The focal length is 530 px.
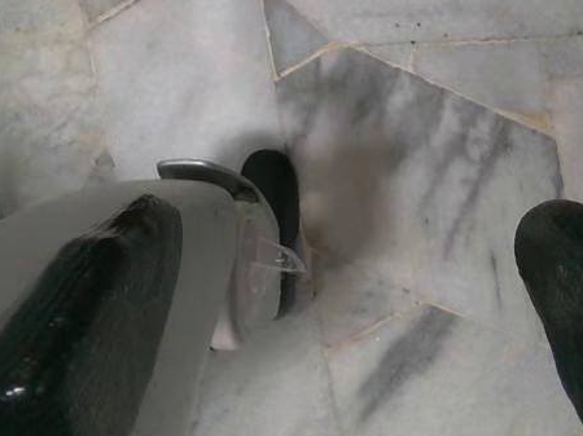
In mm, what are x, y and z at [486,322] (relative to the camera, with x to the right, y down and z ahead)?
(238, 128, 639)

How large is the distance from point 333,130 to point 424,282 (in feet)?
0.71

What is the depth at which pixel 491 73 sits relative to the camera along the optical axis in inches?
23.97

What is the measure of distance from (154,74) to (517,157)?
44.6 centimetres

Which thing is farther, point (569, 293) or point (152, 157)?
point (152, 157)

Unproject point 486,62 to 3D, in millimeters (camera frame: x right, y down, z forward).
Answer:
(232, -185, 608)

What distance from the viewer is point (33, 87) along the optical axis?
631mm

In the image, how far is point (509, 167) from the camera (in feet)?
2.04

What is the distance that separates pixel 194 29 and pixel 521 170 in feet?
1.40

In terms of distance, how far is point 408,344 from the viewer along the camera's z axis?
645 mm

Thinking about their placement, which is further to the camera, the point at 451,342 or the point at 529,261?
the point at 451,342

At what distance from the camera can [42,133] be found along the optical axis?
637 millimetres

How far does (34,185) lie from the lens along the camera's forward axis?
644 mm

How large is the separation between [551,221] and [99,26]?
0.64 meters

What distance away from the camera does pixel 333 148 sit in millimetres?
625

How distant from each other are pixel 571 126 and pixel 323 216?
31.9 cm

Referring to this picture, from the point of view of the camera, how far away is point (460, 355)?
64.4 centimetres

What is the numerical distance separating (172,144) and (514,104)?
0.41 meters

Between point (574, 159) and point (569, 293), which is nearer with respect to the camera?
point (569, 293)

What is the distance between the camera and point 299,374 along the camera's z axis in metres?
0.65

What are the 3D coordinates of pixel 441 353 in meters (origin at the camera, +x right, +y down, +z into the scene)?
(0.183, 0.166, 0.645)
